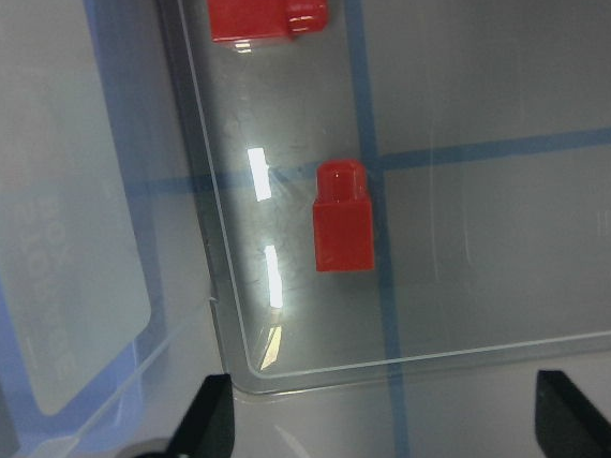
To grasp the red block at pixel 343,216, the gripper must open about 30 mm.
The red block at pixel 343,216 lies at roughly 259 mm from the camera.
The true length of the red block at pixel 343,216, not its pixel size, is 59 mm.
